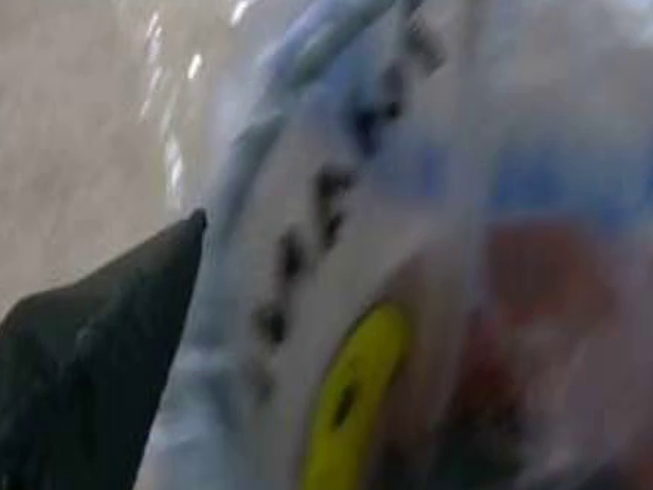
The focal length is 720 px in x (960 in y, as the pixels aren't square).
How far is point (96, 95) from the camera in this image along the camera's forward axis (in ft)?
1.732

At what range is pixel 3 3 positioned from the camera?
56.4cm

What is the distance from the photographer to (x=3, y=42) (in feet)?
1.804

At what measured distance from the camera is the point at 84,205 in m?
0.491

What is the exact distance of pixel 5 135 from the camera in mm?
517

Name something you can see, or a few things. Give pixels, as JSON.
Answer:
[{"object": "trash bin", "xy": [544, 347]}]
